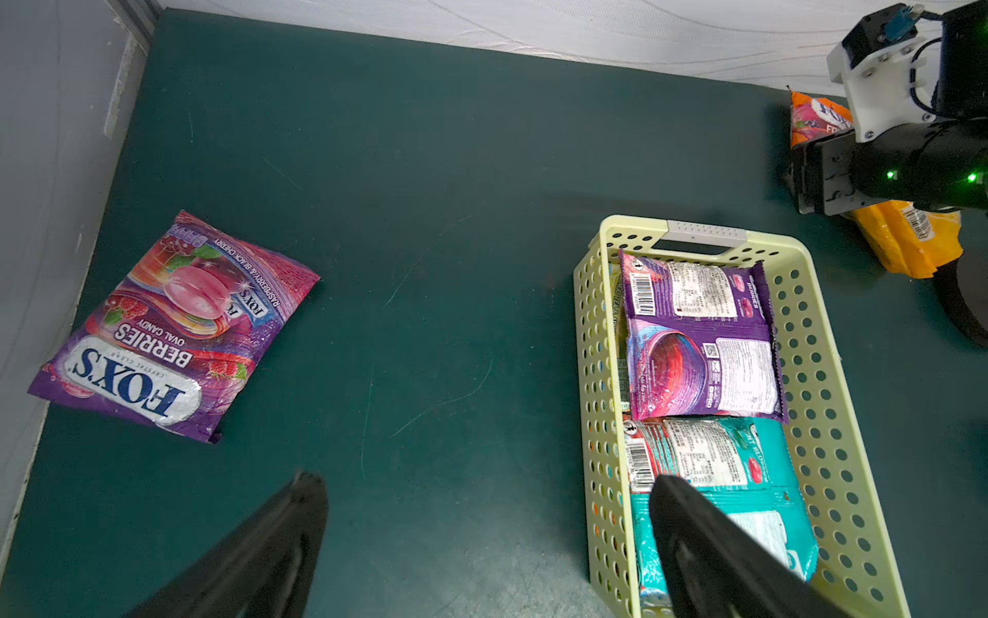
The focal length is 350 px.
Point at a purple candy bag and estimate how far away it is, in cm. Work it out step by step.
Pixel: (162, 355)
Endpoints: (110, 294), (246, 380)
Size in pixels = sqrt((246 - 110)**2 + (380 - 294)**2) = 161 px
True size ~ 11.8 cm
Distance from the camera = focal length * true size / size in pixels = 350 * 11.8 / 161 = 25.7 cm
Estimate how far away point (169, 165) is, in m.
0.330
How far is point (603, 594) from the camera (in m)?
0.257
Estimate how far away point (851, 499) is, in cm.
27.0
